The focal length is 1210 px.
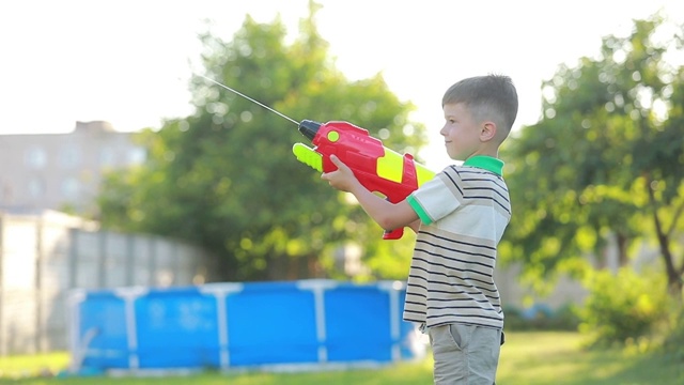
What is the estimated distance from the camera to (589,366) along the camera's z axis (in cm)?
1530

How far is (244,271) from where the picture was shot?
123 feet

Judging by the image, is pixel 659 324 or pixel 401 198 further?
pixel 659 324

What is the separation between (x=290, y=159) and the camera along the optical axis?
3338cm

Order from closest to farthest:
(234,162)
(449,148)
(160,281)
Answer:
(449,148) < (160,281) < (234,162)

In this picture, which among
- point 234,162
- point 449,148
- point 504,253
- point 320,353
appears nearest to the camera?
point 449,148

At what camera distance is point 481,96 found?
4129 mm

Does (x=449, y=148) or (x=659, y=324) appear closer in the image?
(x=449, y=148)

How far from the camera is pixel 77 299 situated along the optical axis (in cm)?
1516

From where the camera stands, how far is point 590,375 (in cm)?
1335

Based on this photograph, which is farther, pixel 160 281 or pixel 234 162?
pixel 234 162

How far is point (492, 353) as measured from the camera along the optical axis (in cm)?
418

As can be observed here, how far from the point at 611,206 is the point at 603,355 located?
7.32 ft

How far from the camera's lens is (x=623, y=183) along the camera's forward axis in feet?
55.2

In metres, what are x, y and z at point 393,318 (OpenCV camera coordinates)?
(0.64, 1.54, 14.84)

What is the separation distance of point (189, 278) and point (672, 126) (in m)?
18.0

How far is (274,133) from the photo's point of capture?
33594 millimetres

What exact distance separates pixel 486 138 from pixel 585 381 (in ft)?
28.8

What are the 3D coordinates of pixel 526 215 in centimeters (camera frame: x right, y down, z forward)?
(300, 37, 1970)

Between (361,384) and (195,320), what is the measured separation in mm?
3167

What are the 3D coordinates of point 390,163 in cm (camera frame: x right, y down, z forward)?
(18, -11, 441)

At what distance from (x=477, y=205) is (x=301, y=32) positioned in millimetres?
33089

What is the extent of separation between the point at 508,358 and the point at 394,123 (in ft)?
58.3
